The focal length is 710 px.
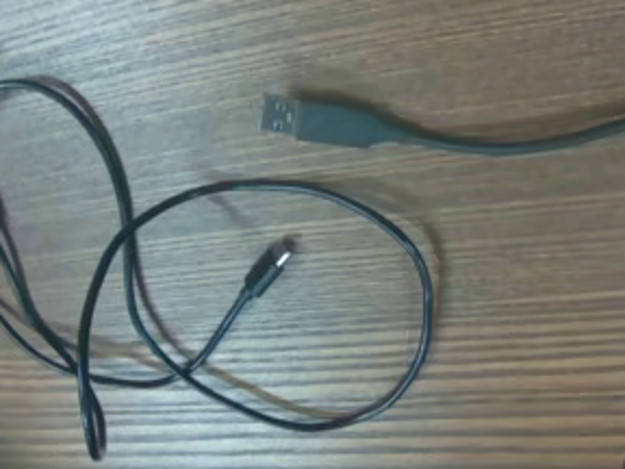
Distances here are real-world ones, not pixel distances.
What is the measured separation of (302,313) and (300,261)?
0.022m

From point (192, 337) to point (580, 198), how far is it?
0.519ft

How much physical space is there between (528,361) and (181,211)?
13.9cm

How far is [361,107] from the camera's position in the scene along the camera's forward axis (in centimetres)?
23.5

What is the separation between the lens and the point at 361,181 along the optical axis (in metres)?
0.245

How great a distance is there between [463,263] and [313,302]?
5.8 centimetres

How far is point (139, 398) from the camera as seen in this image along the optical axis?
30.9 cm

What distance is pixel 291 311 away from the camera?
0.272 metres

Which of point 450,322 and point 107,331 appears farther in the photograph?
point 107,331

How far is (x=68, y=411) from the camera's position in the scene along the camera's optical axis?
32.3 centimetres

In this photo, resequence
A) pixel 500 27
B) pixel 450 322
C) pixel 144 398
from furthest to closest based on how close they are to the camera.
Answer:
pixel 144 398
pixel 450 322
pixel 500 27

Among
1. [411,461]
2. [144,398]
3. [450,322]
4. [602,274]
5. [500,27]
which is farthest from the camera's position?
[144,398]

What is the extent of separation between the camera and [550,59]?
0.215 metres

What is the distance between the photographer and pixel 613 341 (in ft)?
0.803

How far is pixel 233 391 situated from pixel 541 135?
159mm

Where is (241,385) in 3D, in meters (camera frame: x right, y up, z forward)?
(-0.029, -0.062, 0.292)

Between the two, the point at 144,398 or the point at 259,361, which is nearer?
the point at 259,361

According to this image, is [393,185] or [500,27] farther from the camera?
[393,185]

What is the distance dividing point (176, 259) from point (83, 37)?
0.090 metres

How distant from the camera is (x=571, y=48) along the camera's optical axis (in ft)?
0.698

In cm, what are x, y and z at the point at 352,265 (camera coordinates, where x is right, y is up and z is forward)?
(1.5, -1.1, 25.8)

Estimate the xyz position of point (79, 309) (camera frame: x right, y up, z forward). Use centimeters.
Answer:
(-10.0, -3.2, 29.9)

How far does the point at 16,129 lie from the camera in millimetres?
272
